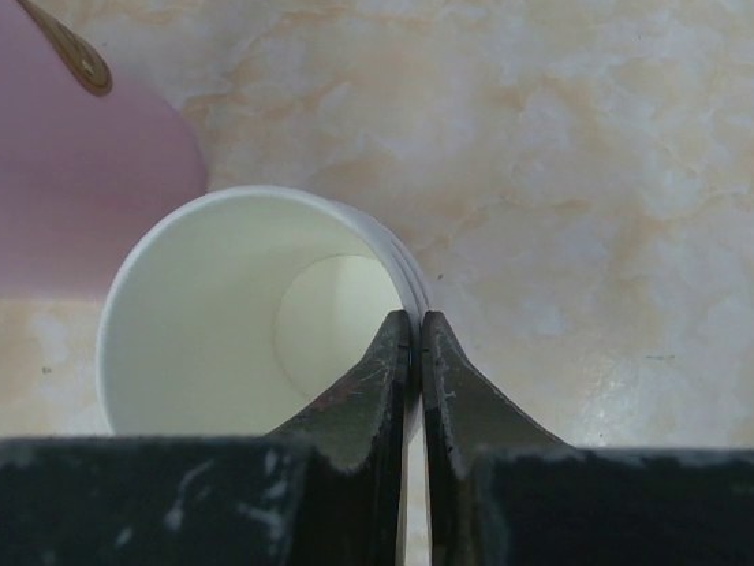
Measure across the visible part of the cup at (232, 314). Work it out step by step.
Actual size ≈ 8.7 cm
Opposite edges: (102, 399), (376, 221)
Apparent size = sqrt((376 - 102)^2 + (399 - 221)^2) = 327 px
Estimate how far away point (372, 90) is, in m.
0.28
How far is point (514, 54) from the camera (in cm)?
28.0
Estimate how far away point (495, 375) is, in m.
0.27
